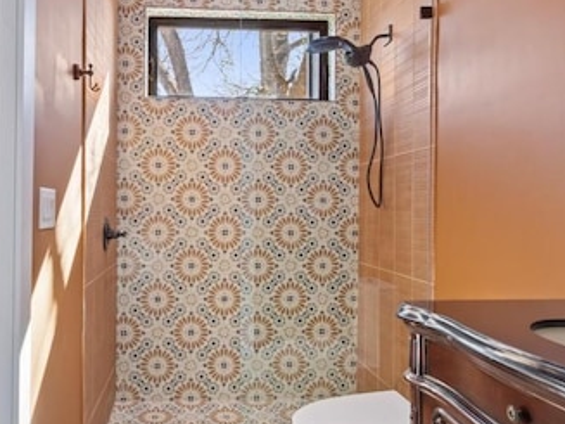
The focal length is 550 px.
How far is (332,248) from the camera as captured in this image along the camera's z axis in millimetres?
2984

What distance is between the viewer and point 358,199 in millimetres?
2995

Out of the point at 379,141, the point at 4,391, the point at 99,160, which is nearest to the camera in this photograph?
the point at 4,391

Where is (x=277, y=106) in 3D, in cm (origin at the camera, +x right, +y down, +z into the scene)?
(-4, -56, 292)

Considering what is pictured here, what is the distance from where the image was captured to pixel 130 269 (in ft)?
9.33

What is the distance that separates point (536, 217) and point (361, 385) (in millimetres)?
1613

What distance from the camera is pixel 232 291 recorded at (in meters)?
2.94

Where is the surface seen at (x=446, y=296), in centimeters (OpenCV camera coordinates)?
(56, 30, 200)

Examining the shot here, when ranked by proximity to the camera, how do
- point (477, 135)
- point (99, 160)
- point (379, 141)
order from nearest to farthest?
point (477, 135) → point (99, 160) → point (379, 141)

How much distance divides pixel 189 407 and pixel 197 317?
0.47m

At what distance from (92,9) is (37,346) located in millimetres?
1388

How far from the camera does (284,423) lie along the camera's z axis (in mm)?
2685

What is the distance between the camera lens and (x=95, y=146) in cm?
223

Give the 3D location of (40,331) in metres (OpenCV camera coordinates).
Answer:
(-0.65, 0.32, 1.39)

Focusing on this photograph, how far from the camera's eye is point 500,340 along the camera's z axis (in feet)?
2.68

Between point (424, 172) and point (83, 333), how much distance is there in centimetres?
144

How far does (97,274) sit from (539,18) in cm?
180

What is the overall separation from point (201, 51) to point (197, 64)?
0.26 feet

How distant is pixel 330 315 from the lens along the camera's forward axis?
2.96 meters

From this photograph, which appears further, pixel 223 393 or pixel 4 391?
pixel 223 393

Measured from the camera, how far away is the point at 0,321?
3.81ft

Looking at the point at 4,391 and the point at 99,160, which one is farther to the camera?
the point at 99,160

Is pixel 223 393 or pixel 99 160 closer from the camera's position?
pixel 99 160
